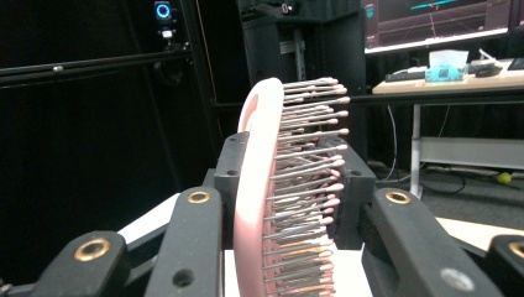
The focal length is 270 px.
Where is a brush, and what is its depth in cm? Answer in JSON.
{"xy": [286, 272], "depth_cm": 8.7}
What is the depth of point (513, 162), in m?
1.369
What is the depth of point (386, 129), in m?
1.626
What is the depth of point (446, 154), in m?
1.503
